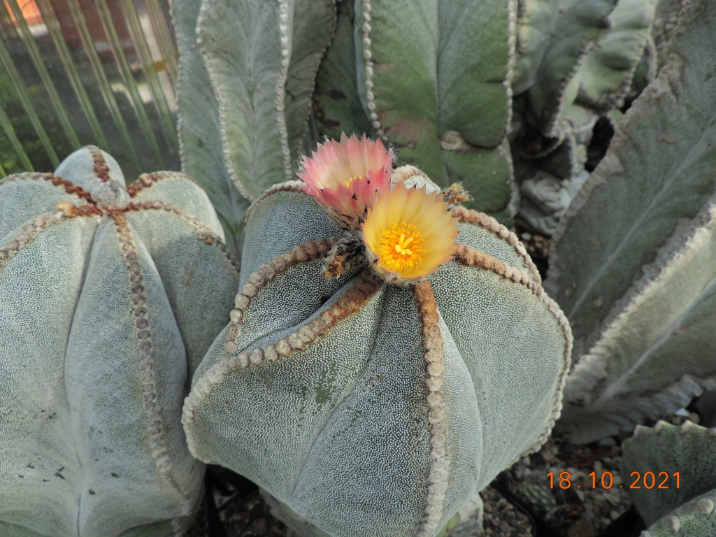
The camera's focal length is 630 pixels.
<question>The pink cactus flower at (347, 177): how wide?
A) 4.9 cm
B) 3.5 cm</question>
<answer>B)</answer>
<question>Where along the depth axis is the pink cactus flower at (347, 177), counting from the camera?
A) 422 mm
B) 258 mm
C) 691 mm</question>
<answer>B)</answer>
